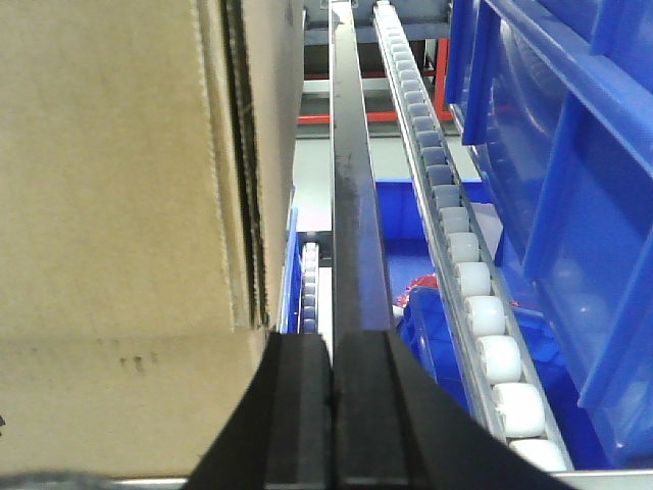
Given the spot at pixel <29, 50> and the spot at pixel <501, 453>, return the one farther from the camera. -> the spot at pixel <29, 50>
From the camera, how far is the spot at pixel <241, 264>? -> ~17.1 cm
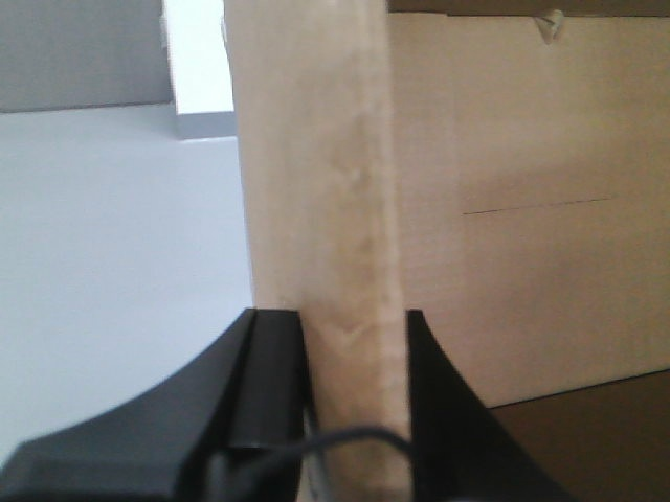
Given the spot at pixel <54, 437> and the spot at pixel <227, 377>, return the one farther from the camera. -> the spot at pixel <227, 377>
From the camera, how far is the spot at pixel <551, 347>? -> ~36.9 cm
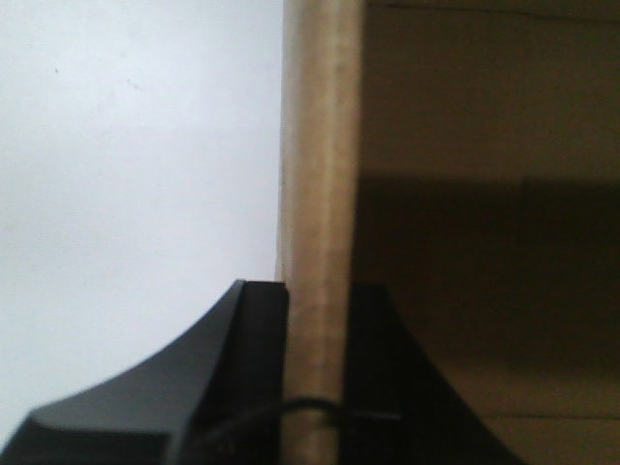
Given the spot at pixel <175, 284> and the spot at pixel <313, 101>, return the one farther from the camera. -> the spot at pixel <175, 284>
From the camera, how far is the spot at pixel <572, 200>? -> ~32.2 cm
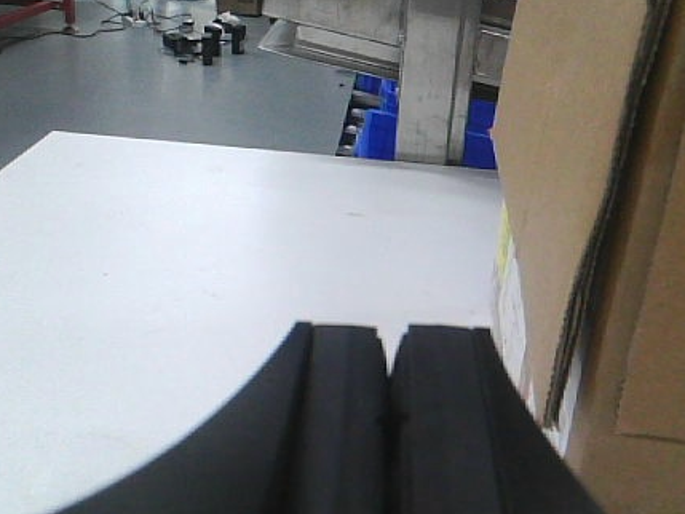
Given the spot at pixel <222, 331> and the spot at pixel <200, 216>, return the one farther from the camera. -> the spot at pixel <200, 216>
From the camera, how far is the spot at pixel <136, 216>? -> ~59.7 cm
